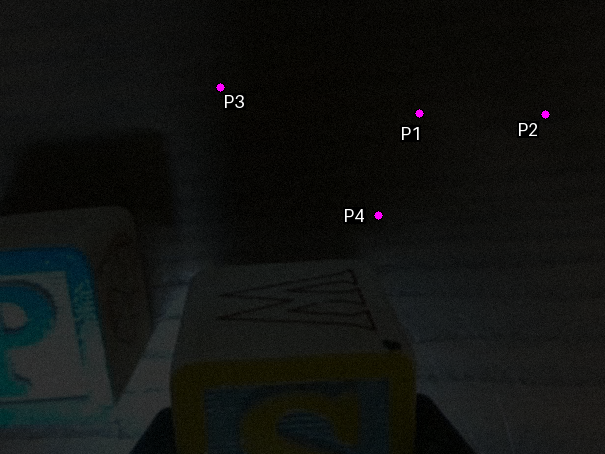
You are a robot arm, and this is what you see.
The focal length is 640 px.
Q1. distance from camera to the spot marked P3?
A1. 120 millimeters.

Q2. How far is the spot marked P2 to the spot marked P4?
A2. 37 millimeters.

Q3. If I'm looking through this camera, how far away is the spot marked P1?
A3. 122 millimeters.

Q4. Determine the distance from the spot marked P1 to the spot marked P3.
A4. 38 millimeters.

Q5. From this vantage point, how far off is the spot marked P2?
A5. 122 millimeters.

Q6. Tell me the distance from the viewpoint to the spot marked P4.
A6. 126 millimeters.

